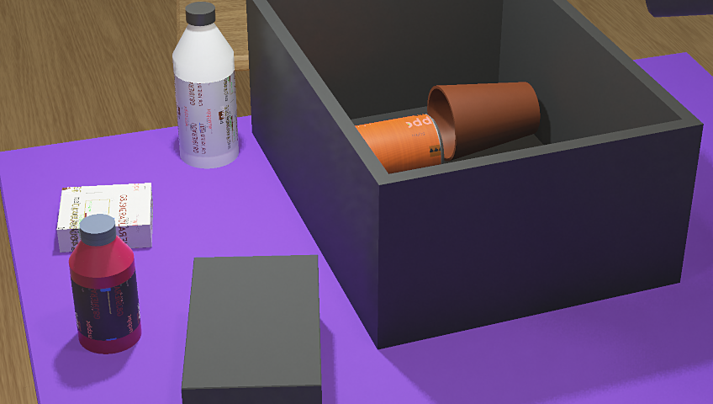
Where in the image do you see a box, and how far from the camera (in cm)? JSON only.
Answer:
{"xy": [112, 202], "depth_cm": 141.7}

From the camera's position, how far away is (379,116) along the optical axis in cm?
161.0

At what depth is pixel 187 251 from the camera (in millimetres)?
1396

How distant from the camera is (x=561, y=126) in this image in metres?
1.507

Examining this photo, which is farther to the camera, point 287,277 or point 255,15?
point 255,15

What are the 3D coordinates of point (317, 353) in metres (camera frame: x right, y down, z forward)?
(-0.031, 0.121, 1.154)

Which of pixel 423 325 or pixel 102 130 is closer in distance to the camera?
pixel 423 325

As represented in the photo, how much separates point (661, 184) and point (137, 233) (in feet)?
1.617

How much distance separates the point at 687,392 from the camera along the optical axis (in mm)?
1221

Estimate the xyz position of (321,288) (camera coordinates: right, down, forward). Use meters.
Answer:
(-0.032, 0.080, 1.345)

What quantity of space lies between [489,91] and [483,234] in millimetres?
303

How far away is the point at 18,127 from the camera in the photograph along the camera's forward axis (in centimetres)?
321.5

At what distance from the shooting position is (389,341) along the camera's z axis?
4.161 feet

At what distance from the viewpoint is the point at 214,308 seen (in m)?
1.205

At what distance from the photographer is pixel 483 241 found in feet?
4.085

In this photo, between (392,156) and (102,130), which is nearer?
(392,156)

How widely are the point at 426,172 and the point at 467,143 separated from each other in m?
0.308

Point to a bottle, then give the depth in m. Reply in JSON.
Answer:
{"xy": [205, 92], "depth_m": 1.474}

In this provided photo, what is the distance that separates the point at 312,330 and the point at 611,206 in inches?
11.57
